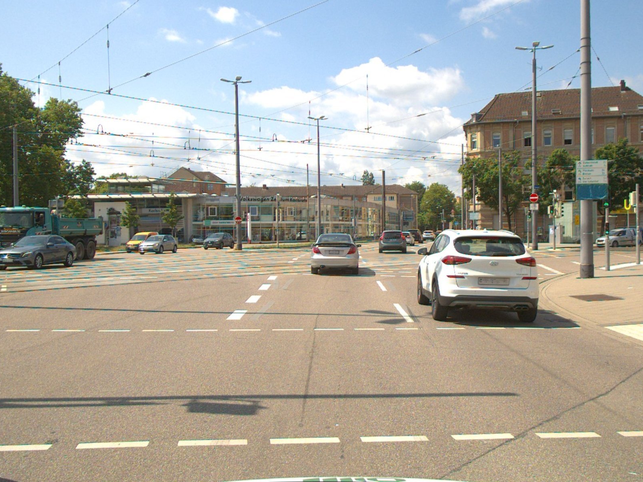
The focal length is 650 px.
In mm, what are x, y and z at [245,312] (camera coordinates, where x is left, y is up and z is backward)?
(1504, -1350, -12861)

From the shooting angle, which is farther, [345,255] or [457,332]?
[345,255]

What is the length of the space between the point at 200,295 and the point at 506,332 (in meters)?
8.19

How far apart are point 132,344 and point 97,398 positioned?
3047mm

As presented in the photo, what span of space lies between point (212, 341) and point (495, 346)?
406cm

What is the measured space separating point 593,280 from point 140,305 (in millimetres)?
13572

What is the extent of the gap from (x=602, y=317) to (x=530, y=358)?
16.2 feet

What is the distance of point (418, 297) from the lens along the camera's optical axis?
52.7 ft

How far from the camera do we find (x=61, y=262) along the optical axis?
30.0 metres

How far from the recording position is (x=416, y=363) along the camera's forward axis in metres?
7.80

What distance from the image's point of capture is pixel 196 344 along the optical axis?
30.2 ft

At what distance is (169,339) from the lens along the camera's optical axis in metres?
9.61

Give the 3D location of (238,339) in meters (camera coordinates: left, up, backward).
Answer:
(1.22, -1.38, -9.56)

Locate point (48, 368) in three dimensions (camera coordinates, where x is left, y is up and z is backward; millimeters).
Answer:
(3075, -1374, -7301)

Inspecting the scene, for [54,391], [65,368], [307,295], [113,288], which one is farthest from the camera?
[113,288]

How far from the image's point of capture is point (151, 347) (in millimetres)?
8876

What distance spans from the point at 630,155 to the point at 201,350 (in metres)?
78.5

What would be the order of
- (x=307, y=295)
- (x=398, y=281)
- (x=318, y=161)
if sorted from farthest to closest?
(x=318, y=161), (x=398, y=281), (x=307, y=295)

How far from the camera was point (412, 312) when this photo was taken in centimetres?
1309

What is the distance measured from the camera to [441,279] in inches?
463

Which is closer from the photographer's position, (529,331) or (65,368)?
(65,368)

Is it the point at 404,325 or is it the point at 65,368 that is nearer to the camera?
the point at 65,368

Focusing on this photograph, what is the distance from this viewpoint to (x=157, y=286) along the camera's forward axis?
59.9 feet
